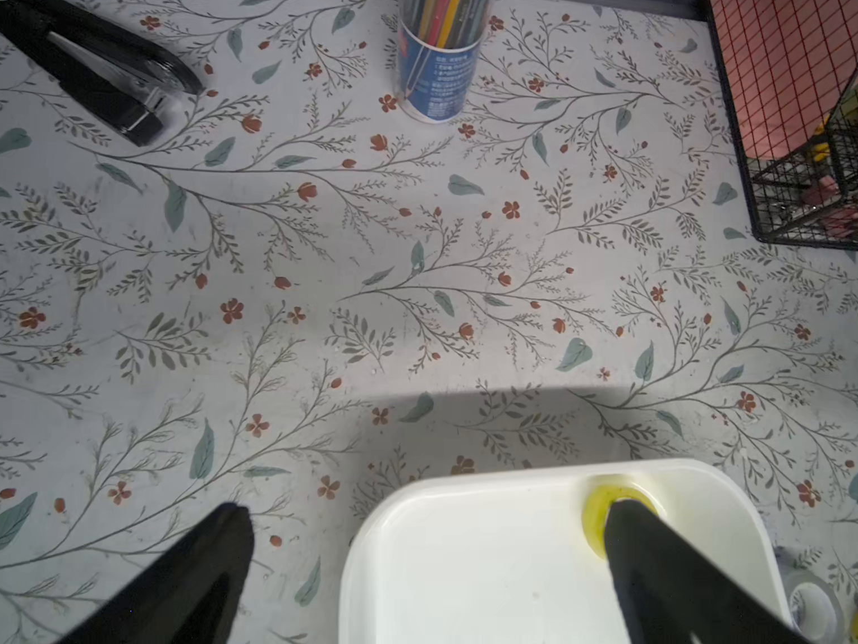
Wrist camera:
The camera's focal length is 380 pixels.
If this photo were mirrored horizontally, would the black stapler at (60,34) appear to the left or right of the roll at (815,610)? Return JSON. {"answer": "right"}
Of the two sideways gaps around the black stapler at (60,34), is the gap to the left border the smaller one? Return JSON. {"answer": "yes"}
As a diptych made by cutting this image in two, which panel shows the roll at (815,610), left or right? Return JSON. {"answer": "right"}
